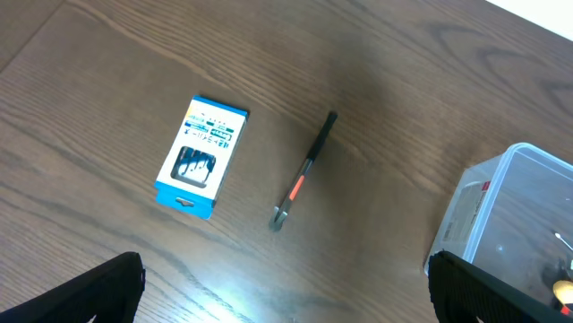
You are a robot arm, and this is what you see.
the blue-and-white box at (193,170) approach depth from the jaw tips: 0.263 metres.
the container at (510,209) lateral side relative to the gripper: Right.
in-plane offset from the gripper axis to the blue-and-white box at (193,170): 0.122 metres to the left, 0.105 metres down.
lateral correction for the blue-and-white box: Left.
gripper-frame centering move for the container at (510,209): 0.314 metres to the right, 0.167 metres down.
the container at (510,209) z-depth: 0.406 metres.
